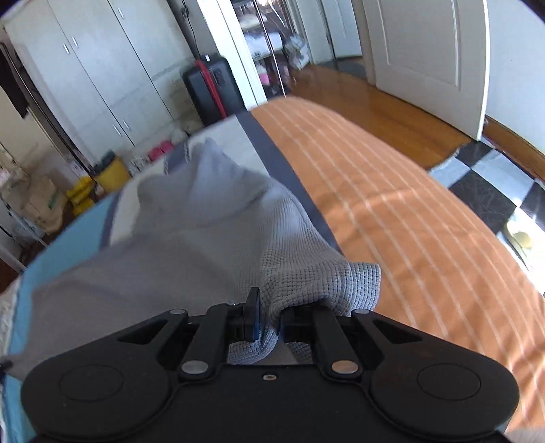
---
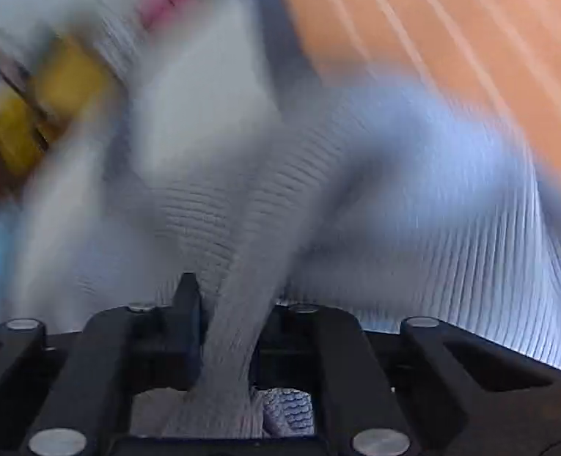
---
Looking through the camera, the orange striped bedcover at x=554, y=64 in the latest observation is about 216 mm away.
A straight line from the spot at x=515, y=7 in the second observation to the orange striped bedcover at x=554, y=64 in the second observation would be 45 mm long.
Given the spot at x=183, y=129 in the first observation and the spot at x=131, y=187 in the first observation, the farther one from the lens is the spot at x=183, y=129 in the first observation.
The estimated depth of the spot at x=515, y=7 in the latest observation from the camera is 241 mm.
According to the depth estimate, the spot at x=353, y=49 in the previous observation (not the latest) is 2030 mm from the camera.
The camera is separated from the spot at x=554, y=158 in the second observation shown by 198 mm.
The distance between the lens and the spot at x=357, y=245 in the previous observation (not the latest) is 232 mm.
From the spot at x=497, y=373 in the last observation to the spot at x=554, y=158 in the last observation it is 149 mm.
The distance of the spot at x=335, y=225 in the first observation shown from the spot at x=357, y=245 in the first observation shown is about 32 mm.
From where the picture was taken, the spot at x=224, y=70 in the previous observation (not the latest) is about 885 mm away.
